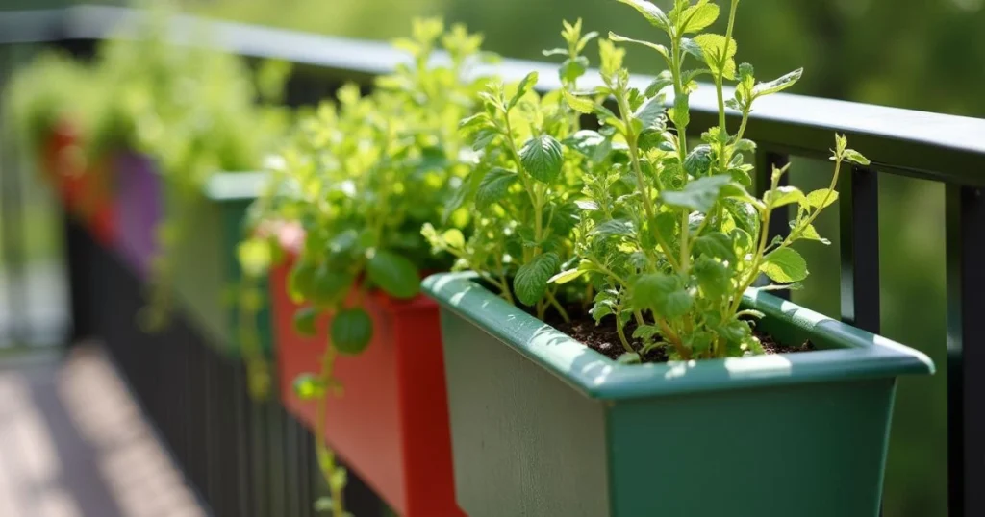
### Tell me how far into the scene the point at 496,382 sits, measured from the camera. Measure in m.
roughly 1.32m

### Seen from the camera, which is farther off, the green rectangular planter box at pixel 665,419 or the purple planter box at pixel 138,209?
the purple planter box

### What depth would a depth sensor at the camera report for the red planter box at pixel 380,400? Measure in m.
roughly 1.59m

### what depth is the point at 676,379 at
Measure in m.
roughly 1.13m

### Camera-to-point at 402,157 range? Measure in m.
roughly 1.61m

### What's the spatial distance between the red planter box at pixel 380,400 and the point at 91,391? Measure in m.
roughly 2.32m

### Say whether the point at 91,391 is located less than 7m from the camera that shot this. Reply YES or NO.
YES

